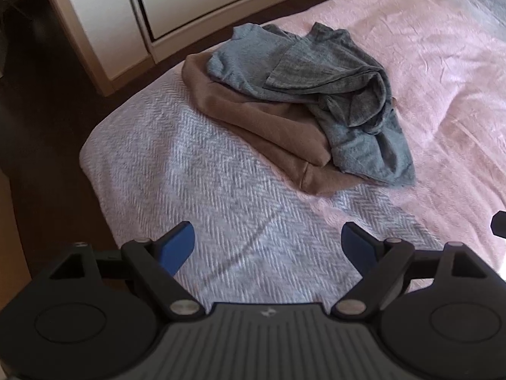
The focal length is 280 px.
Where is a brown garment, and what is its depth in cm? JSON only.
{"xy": [284, 132], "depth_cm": 41.9}
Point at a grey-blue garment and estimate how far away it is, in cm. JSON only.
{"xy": [320, 70], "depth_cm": 47.7}
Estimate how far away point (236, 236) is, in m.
0.36
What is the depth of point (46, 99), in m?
1.34
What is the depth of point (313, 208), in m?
0.40
